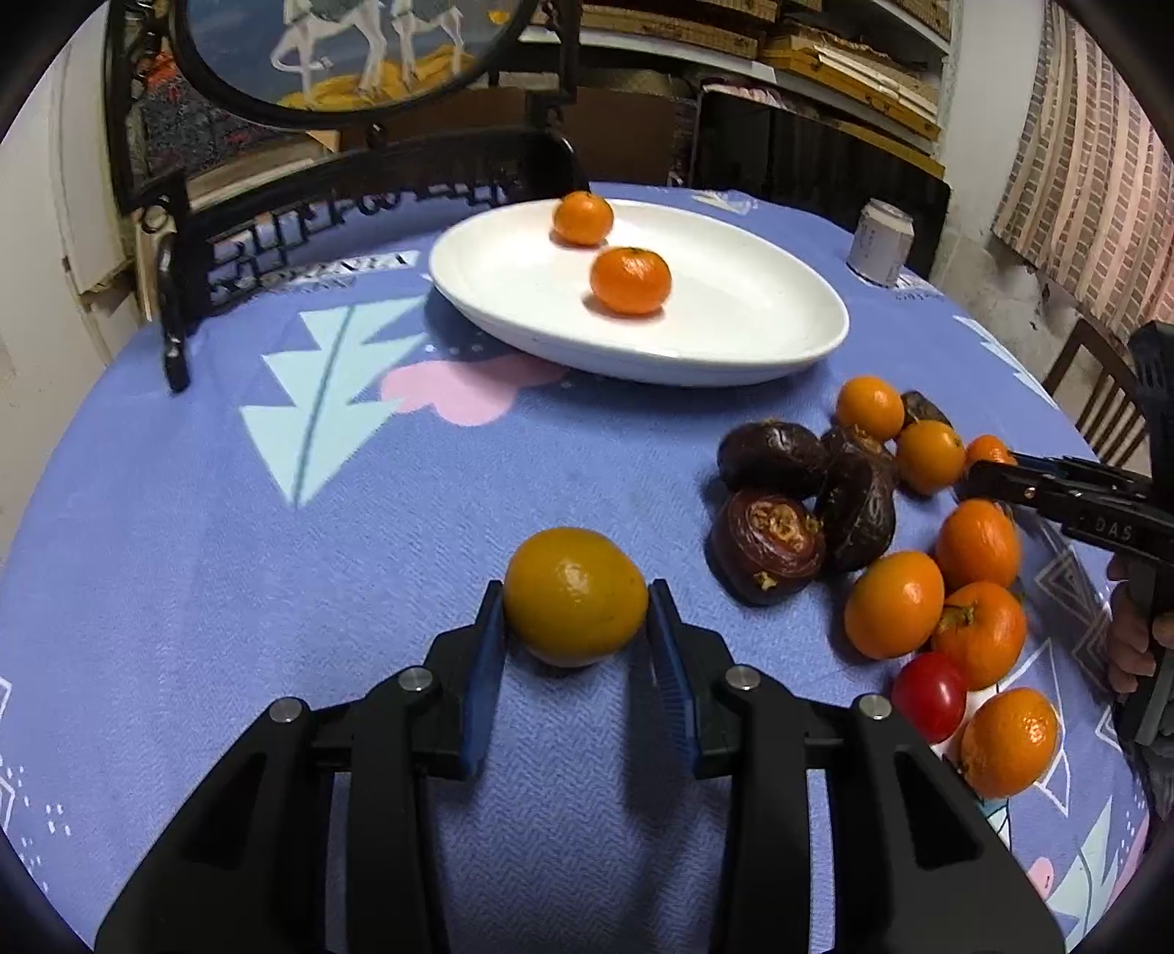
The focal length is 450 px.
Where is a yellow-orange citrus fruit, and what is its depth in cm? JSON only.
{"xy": [577, 595], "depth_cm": 10.3}
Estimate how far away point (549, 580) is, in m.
0.105
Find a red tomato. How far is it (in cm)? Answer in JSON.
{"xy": [928, 696], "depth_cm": 9.6}
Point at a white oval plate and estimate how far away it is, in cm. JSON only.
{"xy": [734, 323], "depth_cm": 25.4}
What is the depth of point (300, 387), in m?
0.193
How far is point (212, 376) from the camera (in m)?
0.198
